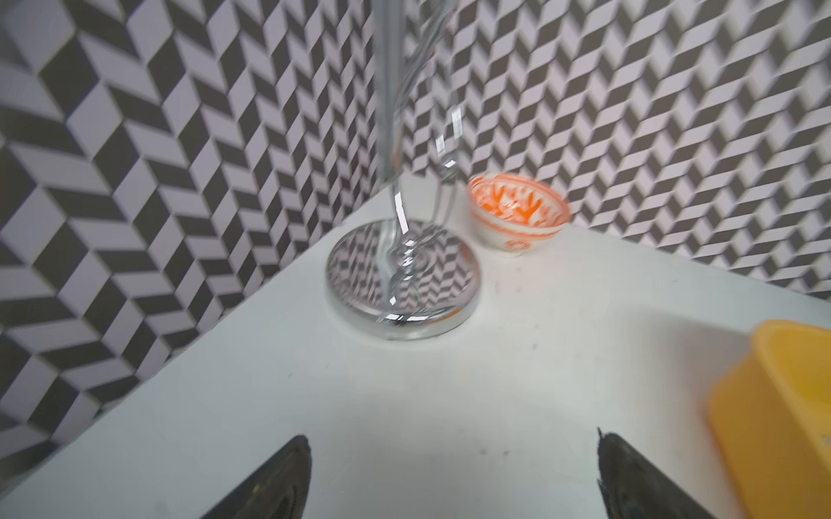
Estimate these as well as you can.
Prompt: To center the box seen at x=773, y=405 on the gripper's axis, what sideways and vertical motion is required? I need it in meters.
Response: 0.195 meters right, then 0.050 meters down

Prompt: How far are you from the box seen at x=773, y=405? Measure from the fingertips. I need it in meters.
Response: 0.209 meters

